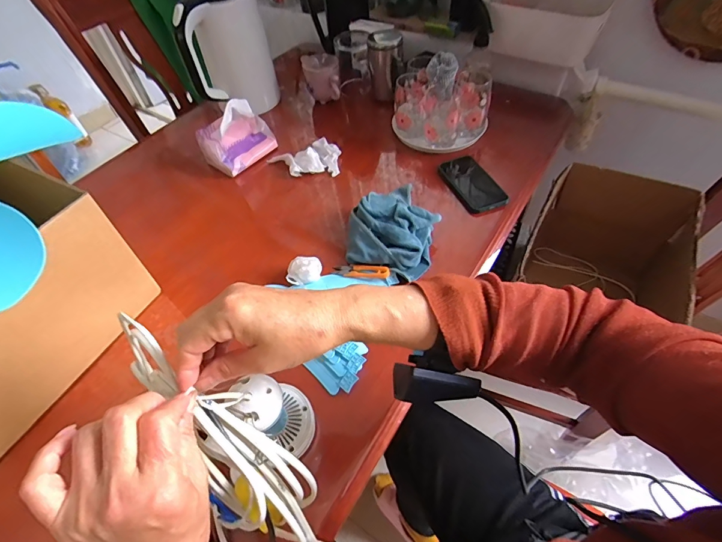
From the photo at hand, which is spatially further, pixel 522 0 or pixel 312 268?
pixel 522 0

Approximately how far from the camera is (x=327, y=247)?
629 mm

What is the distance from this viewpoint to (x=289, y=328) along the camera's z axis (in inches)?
10.31

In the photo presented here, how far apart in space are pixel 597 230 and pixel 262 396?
77.9cm

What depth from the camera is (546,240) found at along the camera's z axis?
880mm

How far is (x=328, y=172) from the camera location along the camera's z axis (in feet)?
2.392

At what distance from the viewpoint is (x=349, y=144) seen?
0.934 m

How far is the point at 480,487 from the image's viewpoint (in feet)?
1.872

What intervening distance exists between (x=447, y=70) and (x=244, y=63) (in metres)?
0.430

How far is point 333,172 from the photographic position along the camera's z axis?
2.358 feet

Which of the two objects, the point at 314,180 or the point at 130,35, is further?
the point at 130,35

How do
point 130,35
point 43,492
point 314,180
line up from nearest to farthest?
point 43,492 < point 314,180 < point 130,35

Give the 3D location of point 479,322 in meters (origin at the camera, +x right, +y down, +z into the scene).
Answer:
(0.090, 0.039, 0.290)

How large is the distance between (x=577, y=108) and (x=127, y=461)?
102.0cm

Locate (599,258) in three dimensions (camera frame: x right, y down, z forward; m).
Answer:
(0.528, -0.027, 0.847)

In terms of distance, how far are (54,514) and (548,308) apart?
13.49 inches

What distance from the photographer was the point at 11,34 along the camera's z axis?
168.1cm

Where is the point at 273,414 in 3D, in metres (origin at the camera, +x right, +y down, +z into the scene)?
(-0.079, 0.129, 0.343)

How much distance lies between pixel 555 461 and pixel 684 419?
762 millimetres

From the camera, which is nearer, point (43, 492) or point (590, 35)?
point (43, 492)

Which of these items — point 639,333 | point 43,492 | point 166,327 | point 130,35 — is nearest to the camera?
point 43,492

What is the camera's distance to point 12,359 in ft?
1.364

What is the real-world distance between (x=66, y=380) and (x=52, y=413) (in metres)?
0.042
